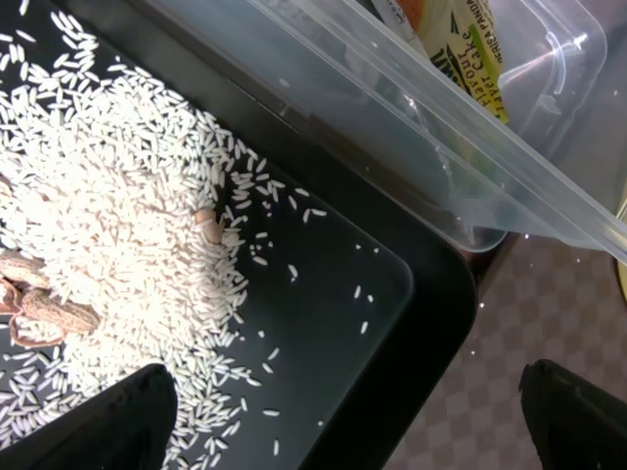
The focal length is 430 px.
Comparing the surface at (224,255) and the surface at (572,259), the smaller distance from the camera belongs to the surface at (224,255).
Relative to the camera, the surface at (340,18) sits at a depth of 3.8 inches.
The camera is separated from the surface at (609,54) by 8.1 inches.
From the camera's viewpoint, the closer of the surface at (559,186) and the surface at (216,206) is the surface at (559,186).
